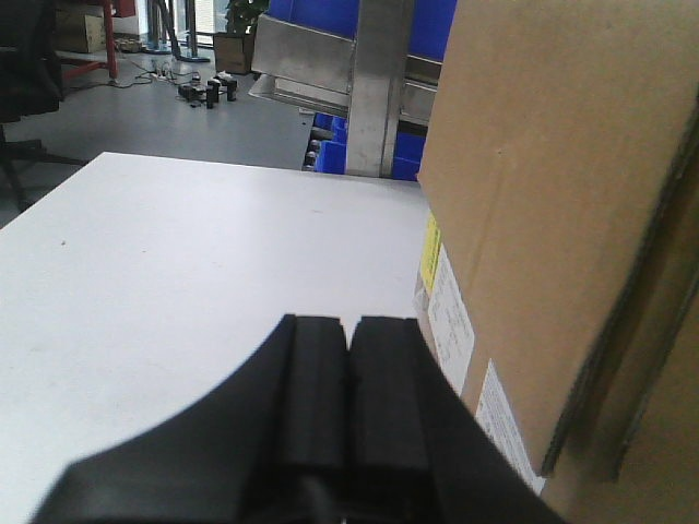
- estimated depth of the white table near [198, 284]: 45.7 cm.
- pixel [407, 26] → the white table near [198, 284] length: 41.6 cm.
- pixel [560, 456] depth value: 14.3 cm.
- farthest of pixel [642, 168] and pixel [452, 135]: Pixel [452, 135].
